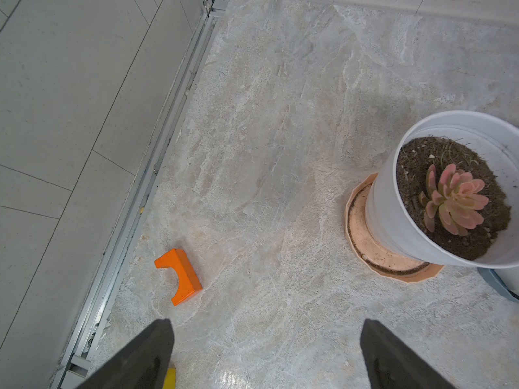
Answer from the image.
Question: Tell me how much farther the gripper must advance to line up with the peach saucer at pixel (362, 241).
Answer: 17.5 cm

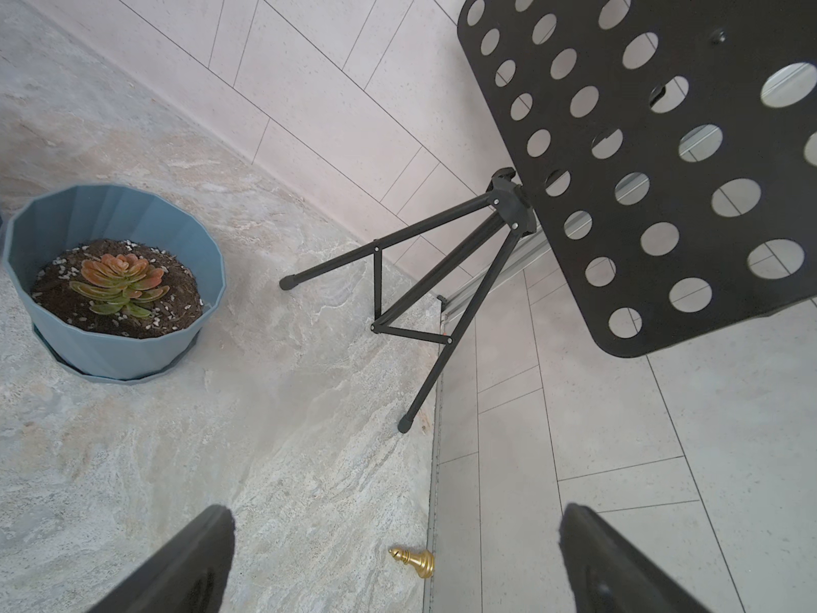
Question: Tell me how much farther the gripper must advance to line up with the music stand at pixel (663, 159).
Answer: 21.4 cm

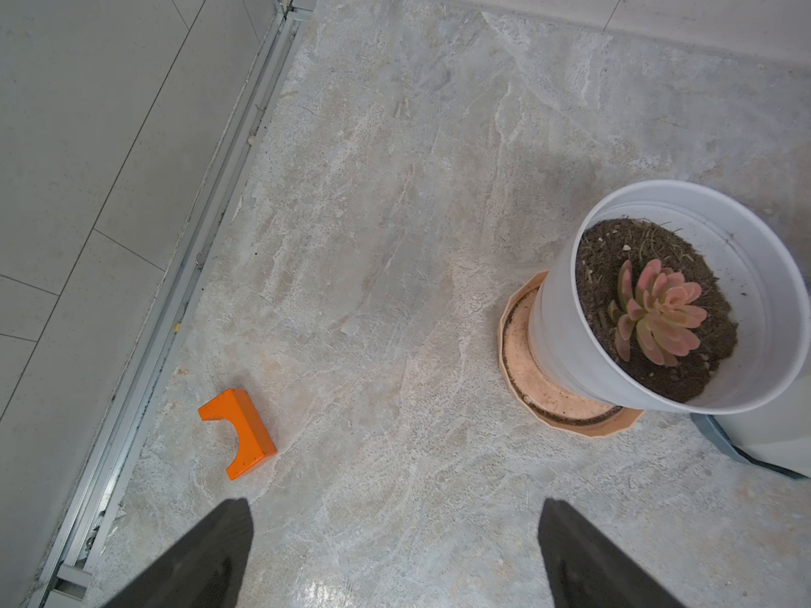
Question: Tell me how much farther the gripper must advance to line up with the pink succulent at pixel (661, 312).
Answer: 12.5 cm

